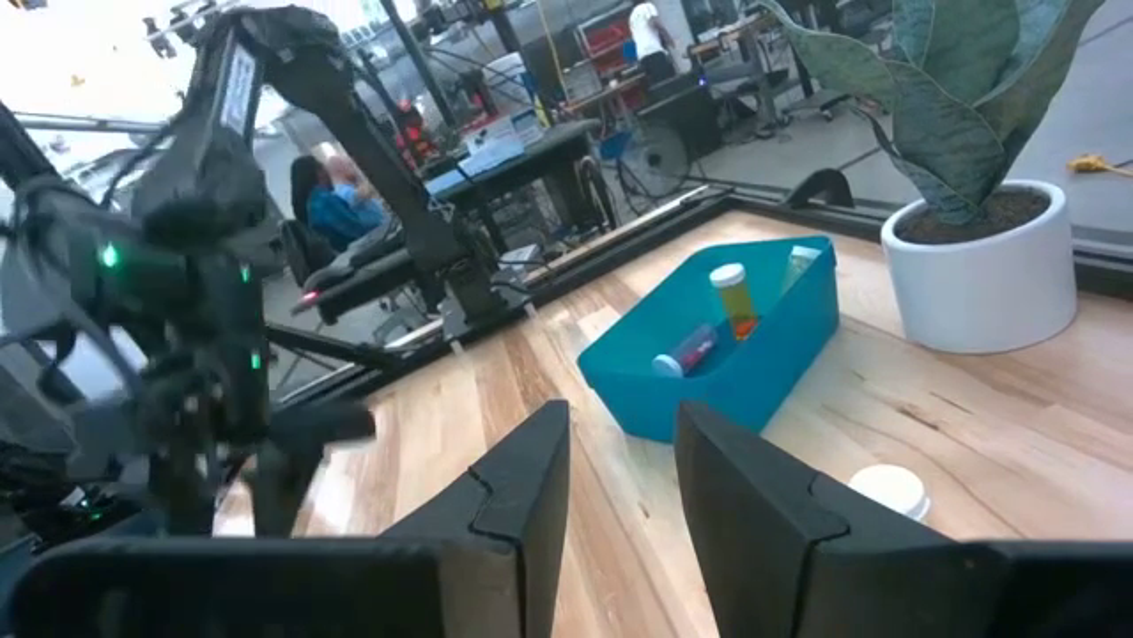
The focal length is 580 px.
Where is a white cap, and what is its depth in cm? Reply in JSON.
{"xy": [887, 484], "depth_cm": 22.4}
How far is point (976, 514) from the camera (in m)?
0.26
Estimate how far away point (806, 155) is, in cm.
329.1
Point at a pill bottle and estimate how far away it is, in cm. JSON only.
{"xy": [730, 277], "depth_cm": 43.1}
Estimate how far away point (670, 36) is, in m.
3.30
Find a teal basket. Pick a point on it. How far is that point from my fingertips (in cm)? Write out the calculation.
Where the fingertips would meet: at (623, 420), depth: about 10.9 cm
Teal basket: at (746, 378), depth: about 35.0 cm
Forward = object depth - fingertip depth = 35.0 - 10.9 = 24.1 cm
Right of the fingertips: about 9.8 cm
Down from the fingertips: about 1.6 cm
Distance = sqrt(forward^2 + right^2 + down^2) = sqrt(24.1^2 + 9.8^2 + 1.6^2) = 26.1 cm
